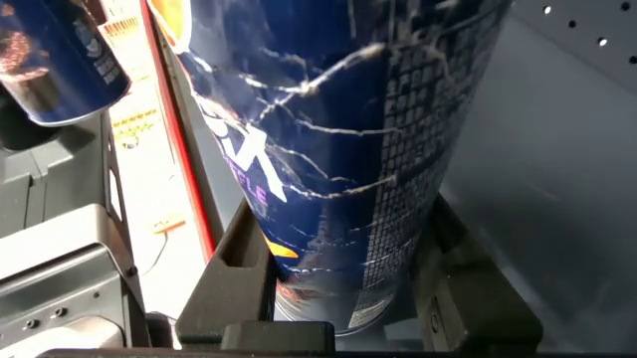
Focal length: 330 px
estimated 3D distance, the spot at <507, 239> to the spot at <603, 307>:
0.05 m.
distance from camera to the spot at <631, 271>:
0.18 m.
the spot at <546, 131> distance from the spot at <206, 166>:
0.24 m.
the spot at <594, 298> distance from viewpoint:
0.17 m.
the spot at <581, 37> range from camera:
0.25 m.
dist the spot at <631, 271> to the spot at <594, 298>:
0.03 m.
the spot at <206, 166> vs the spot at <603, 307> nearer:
The spot at <603, 307>.
